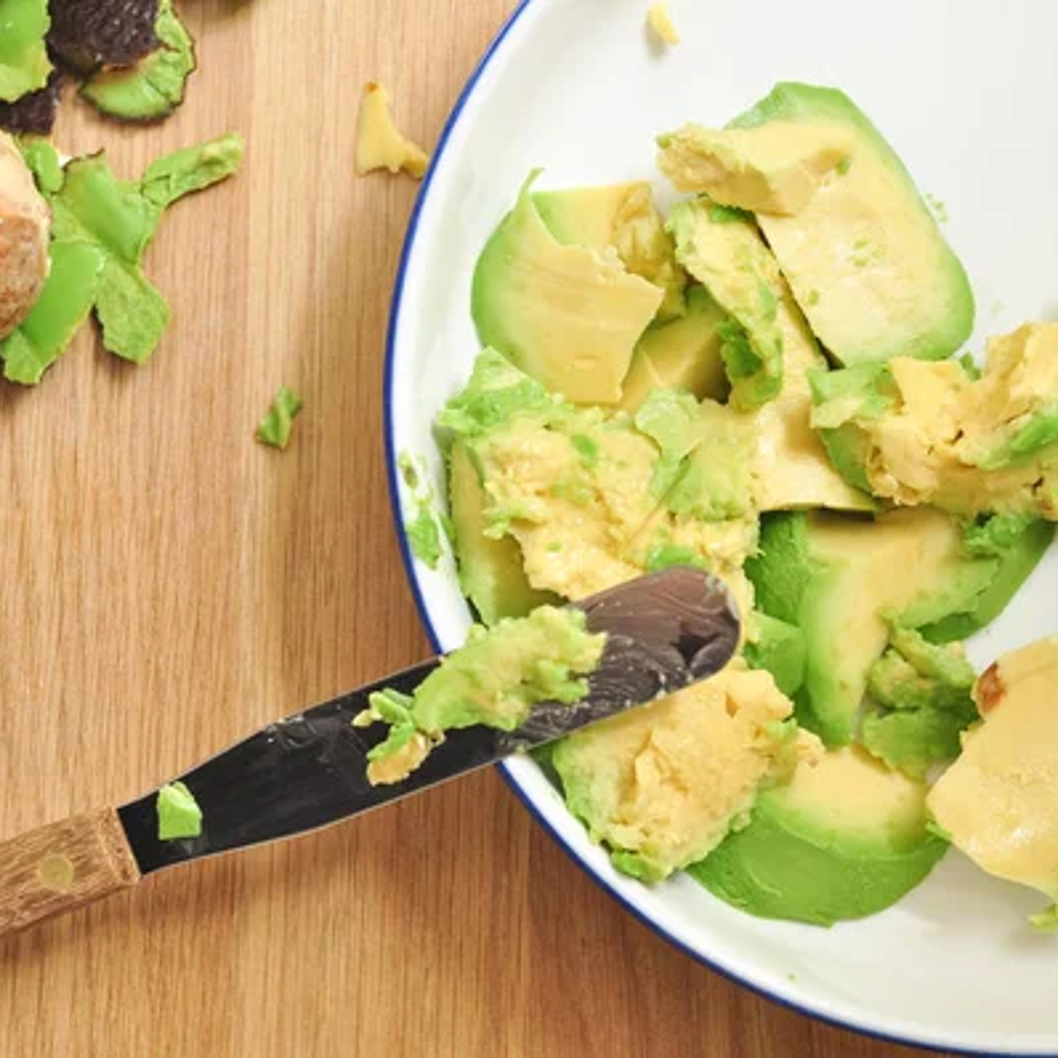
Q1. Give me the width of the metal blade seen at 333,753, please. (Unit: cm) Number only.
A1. 1.8

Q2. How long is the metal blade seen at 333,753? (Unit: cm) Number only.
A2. 10.1

